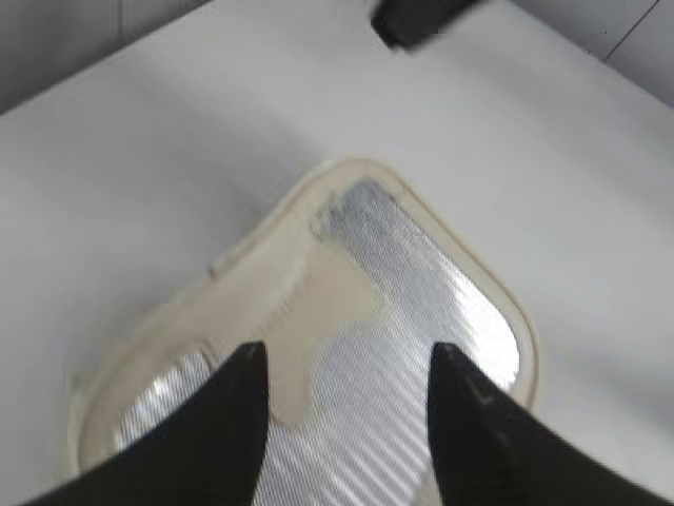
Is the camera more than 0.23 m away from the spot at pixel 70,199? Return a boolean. true
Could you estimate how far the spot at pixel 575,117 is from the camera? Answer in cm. Looks like 59.4 cm.
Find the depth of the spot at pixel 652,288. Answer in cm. I'd say 49.2 cm.
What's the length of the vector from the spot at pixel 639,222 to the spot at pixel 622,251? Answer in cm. Looks like 5.2 cm.
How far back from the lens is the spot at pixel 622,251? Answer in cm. Its depth is about 50.5 cm.
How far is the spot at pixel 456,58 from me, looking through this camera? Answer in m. Somewhere near 0.583 m.
